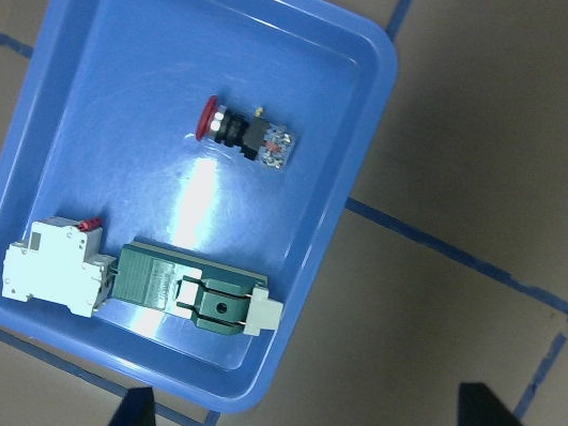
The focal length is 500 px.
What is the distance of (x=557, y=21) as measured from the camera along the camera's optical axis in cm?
40.7

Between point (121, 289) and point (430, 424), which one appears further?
point (430, 424)

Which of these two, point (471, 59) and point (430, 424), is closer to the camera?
point (471, 59)

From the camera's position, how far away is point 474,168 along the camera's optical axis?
41.9 cm

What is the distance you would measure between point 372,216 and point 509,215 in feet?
0.375

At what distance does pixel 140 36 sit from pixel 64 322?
245mm

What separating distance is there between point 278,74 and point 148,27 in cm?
11.3

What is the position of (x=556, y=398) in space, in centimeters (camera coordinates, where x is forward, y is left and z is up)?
(44.3, -23.9, -16.3)

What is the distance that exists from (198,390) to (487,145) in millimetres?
313

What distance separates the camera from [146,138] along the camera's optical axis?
41.2 centimetres

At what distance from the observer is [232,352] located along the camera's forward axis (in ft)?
1.413

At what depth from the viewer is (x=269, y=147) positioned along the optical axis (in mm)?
384

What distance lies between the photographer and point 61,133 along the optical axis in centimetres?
41.0

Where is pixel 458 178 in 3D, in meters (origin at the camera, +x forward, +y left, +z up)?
(0.420, -0.145, 0.029)

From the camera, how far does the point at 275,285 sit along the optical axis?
42.0cm

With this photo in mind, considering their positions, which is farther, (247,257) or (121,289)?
(247,257)

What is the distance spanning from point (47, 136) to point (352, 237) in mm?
267

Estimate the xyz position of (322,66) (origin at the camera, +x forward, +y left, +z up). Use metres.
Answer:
(0.407, -0.031, 0.119)

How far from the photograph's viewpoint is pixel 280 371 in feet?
1.431

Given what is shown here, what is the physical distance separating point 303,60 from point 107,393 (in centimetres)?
33.6

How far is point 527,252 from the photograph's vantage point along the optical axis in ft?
1.403
